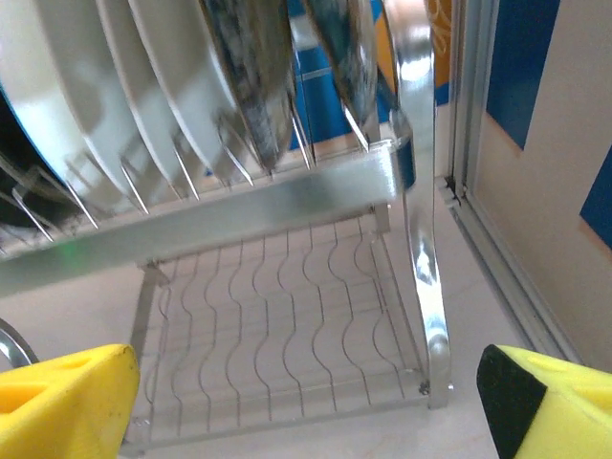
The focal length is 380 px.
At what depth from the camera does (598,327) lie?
40.9 centimetres

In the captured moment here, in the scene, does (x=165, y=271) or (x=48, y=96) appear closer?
(x=48, y=96)

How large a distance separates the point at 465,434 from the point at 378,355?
120 millimetres

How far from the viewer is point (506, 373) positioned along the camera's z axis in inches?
3.24

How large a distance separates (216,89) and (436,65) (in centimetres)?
43.8

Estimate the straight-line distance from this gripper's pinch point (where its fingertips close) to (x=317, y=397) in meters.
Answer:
0.37

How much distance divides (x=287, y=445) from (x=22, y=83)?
17.06 inches

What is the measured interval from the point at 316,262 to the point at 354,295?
7.8 centimetres

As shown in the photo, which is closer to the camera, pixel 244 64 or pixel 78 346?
pixel 244 64

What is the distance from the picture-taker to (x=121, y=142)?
17.4cm

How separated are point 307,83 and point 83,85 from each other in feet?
1.29

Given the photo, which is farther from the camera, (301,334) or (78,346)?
(78,346)

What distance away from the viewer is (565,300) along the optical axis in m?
0.46

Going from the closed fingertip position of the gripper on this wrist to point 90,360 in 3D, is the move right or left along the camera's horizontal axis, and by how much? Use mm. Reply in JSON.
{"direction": "left", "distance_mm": 47}

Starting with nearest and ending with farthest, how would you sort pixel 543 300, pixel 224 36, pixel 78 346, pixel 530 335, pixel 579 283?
pixel 224 36
pixel 579 283
pixel 530 335
pixel 543 300
pixel 78 346

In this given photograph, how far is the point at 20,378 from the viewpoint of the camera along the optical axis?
0.237ft

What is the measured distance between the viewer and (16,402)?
0.235 ft

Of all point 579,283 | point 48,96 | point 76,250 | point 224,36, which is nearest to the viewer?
point 224,36

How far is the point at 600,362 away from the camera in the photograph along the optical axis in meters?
0.42

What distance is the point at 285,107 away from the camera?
0.17 metres

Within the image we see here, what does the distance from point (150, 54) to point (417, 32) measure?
12.5 centimetres

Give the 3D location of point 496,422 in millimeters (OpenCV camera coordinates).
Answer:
(45, 45, 87)

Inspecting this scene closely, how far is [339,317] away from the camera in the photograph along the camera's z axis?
0.48 metres

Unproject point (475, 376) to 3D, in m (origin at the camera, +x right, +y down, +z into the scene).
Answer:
(0.200, 0.171, 0.434)

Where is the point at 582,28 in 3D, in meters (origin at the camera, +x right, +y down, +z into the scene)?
(0.238, -0.172, 0.319)

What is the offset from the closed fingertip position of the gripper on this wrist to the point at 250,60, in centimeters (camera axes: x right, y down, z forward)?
(-2.1, -9.5, 4.3)

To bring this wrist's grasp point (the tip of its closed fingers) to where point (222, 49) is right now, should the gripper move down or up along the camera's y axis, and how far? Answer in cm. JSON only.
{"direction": "up", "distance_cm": 9.5}
